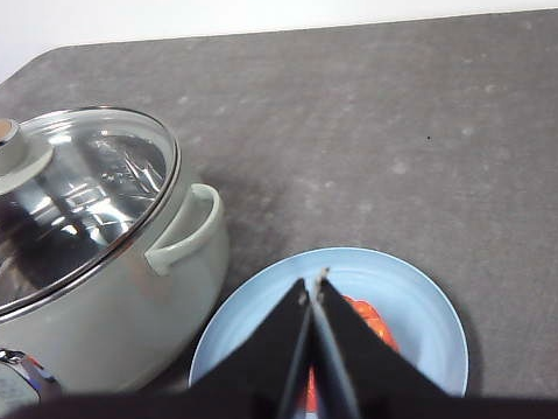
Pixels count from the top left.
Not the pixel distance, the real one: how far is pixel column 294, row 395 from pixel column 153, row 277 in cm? I'd say 28.4 cm.
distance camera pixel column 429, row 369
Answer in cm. That's 37.1 cm.
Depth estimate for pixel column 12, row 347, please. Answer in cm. The depth is 33.5 cm.
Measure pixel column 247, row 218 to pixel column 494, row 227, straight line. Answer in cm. Straight line: 23.6 cm.
